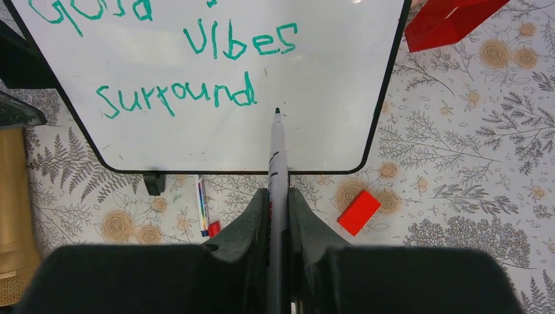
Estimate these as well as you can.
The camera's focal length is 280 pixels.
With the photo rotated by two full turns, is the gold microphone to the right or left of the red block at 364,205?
Left
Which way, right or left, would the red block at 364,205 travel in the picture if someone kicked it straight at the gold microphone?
Left
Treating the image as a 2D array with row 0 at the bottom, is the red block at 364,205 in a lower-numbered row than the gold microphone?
No
